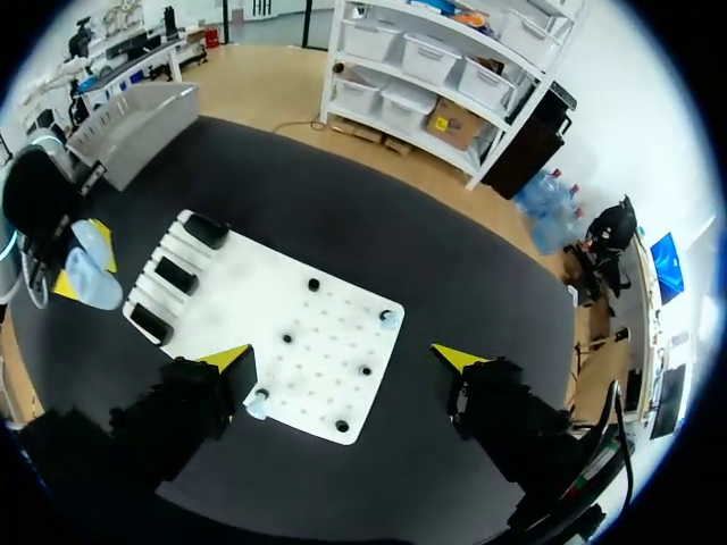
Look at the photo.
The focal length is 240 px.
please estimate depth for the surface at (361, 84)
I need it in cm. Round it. approx. 116 cm
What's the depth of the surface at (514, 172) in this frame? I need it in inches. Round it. approx. 51 in
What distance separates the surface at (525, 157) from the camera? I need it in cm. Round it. approx. 114 cm
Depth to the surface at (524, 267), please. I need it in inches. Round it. approx. 12 in
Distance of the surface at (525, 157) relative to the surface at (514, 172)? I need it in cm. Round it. approx. 16 cm
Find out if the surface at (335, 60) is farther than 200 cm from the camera no
